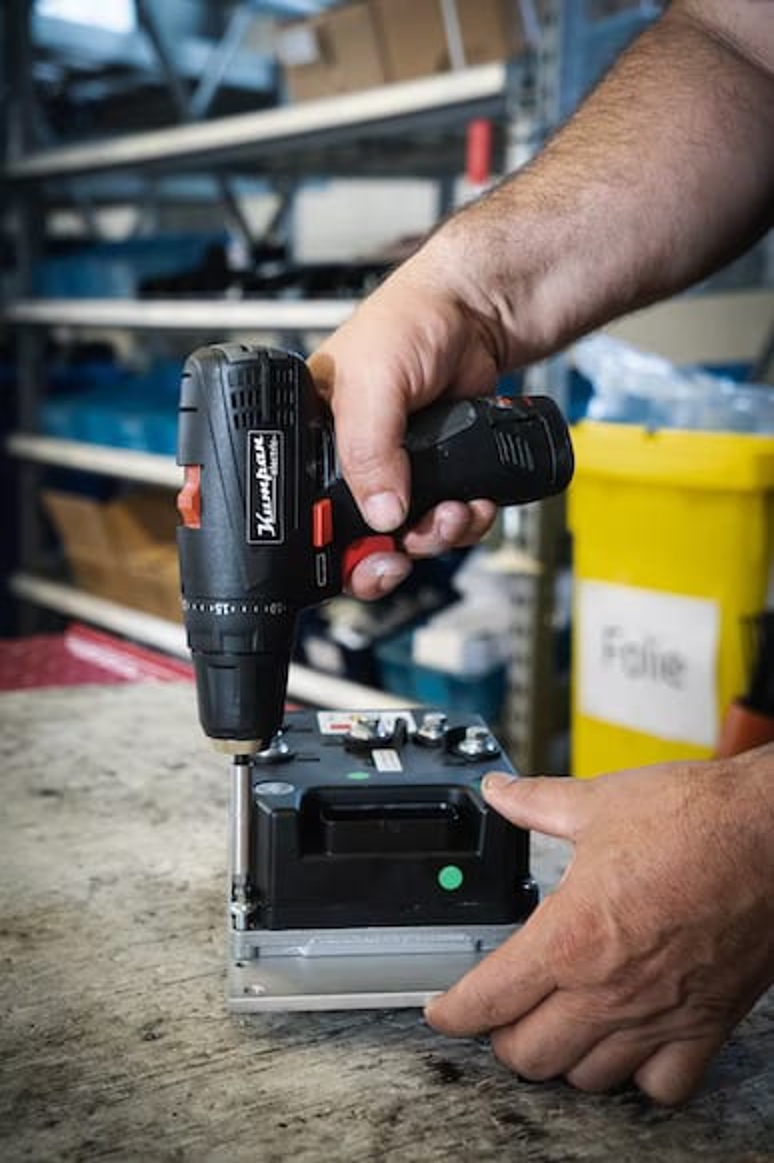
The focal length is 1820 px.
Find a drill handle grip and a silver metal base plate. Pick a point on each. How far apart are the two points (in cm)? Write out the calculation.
Drill handle grip: at (475, 459), depth: about 87.0 cm
Silver metal base plate: at (353, 967), depth: about 76.3 cm
Difference across the image: about 22.7 cm
Depth difference = 87.0 - 76.3 = 10.7 cm
Distance = sqrt(difference across the image^2 + depth difference^2) = sqrt(22.7^2 + 10.7^2) = 25.1 cm
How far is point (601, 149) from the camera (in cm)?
95.5
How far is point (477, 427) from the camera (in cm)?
86.5
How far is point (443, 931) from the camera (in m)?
0.77
